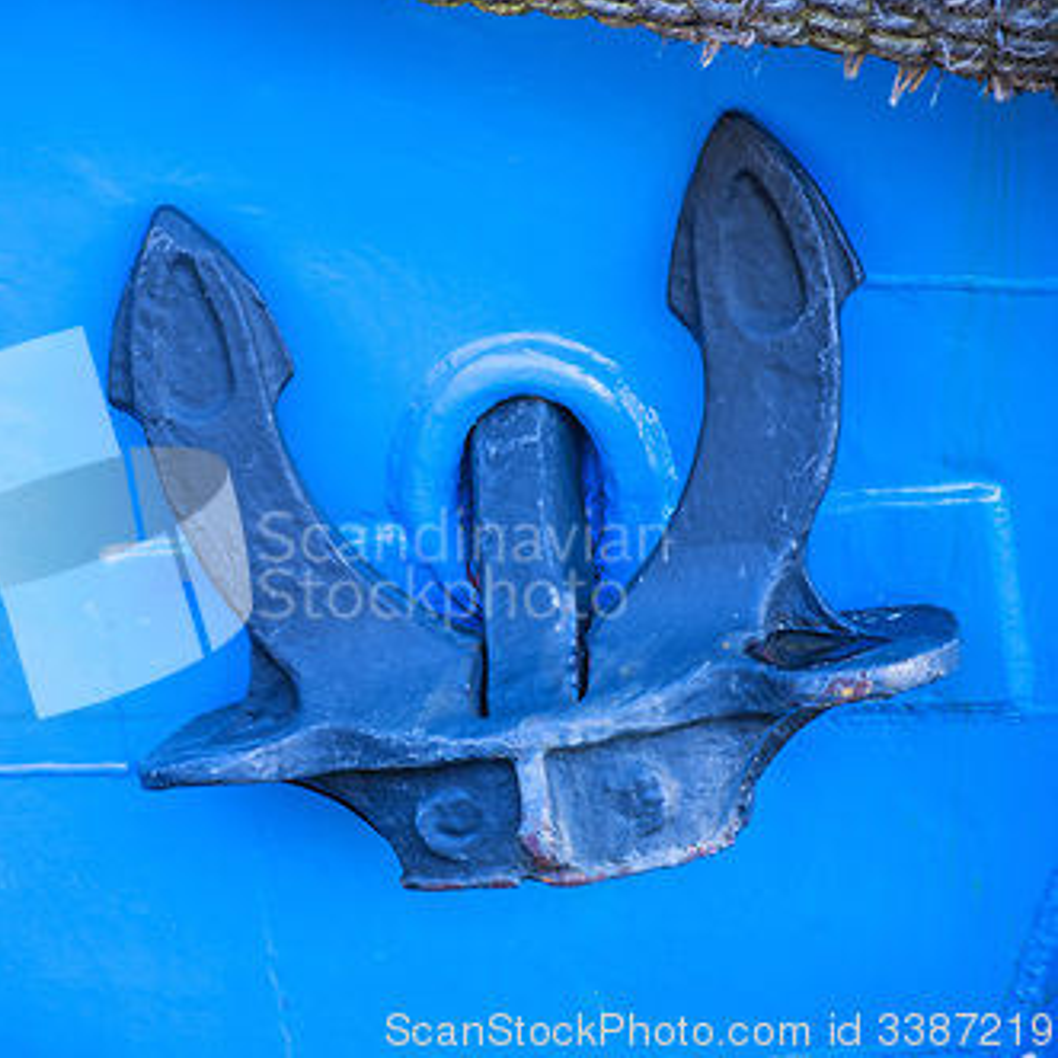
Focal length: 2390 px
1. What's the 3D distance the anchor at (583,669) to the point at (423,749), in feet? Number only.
0.6
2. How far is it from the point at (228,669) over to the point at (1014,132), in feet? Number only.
2.9
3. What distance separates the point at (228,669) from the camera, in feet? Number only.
7.5
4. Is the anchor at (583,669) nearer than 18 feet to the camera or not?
yes
